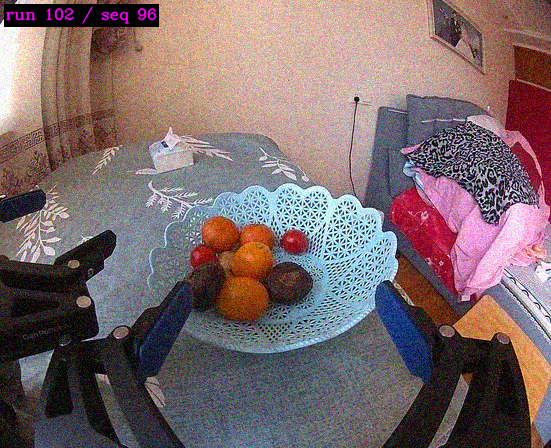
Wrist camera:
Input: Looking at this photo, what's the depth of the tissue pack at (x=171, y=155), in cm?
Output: 46.4 cm
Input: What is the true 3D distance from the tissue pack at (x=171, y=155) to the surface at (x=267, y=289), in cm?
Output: 41.2 cm
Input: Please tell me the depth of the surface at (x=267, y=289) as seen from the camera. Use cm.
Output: 19.0 cm
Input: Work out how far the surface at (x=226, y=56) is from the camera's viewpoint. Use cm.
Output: 103.3 cm
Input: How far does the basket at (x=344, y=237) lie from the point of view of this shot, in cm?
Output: 24.1 cm
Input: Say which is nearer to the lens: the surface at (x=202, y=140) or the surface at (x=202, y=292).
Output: the surface at (x=202, y=292)
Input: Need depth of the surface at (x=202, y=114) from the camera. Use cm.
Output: 118.2 cm
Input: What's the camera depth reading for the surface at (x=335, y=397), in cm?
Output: 11.7 cm
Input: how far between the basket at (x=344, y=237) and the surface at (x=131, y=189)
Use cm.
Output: 41.0 cm
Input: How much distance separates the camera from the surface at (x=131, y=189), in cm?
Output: 39.9 cm
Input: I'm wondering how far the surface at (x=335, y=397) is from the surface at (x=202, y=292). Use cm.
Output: 12.2 cm
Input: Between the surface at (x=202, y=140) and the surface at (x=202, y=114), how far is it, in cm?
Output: 69.5 cm
